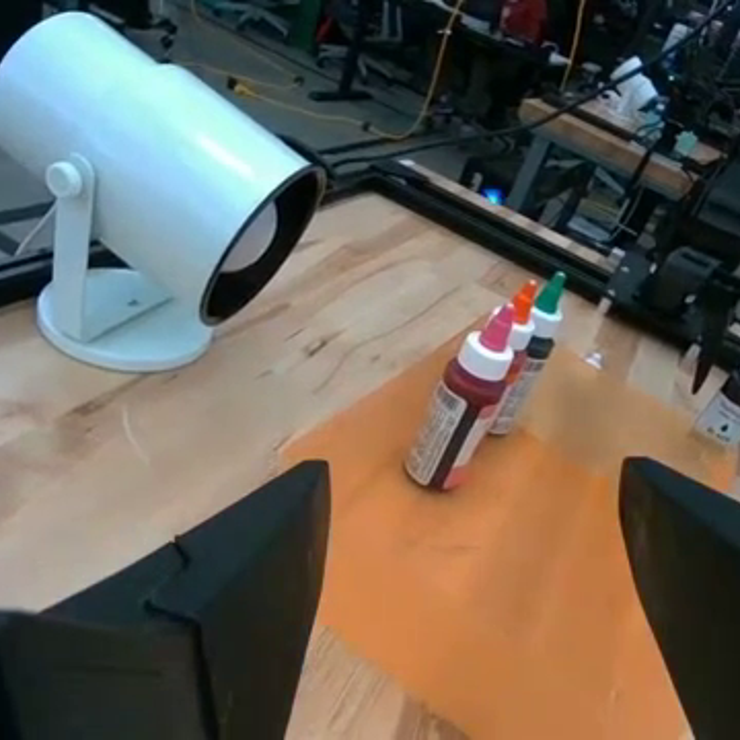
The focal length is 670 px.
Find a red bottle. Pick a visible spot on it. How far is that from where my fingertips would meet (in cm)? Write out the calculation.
Where the fingertips would meet: at (481, 492), depth ≈ 11.0 cm
Red bottle: at (467, 393), depth ≈ 37.0 cm
Ahead = object depth − fingertip depth = 37.0 − 11.0 = 26.0 cm
Right of the fingertips ≈ 1.6 cm
Down from the fingertips ≈ -0.9 cm
Total distance = √(ahead² + right² + down²) = √(26.0² + 1.6² + (-0.9)²) = 26.1 cm
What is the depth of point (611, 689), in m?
0.337
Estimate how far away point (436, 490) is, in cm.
41.3
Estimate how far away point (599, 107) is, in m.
2.167
